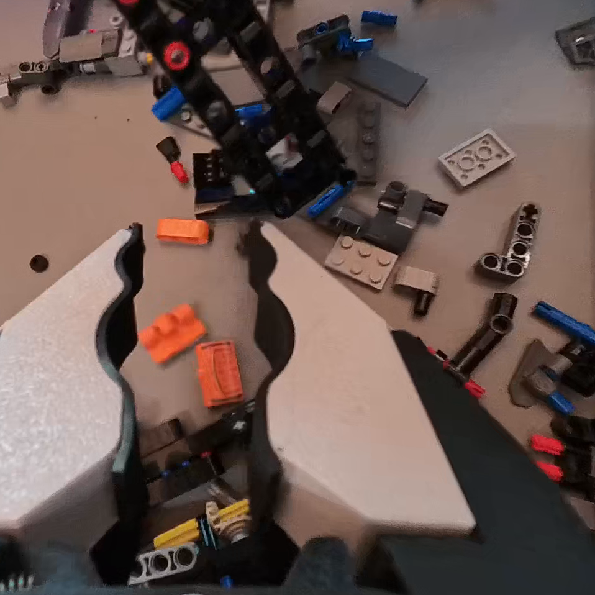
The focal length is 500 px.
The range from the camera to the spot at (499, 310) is 19.8 cm.
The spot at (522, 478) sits 7.6 cm from the camera.
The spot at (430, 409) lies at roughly 8.4 cm from the camera.
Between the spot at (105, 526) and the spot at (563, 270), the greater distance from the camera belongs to the spot at (563, 270).
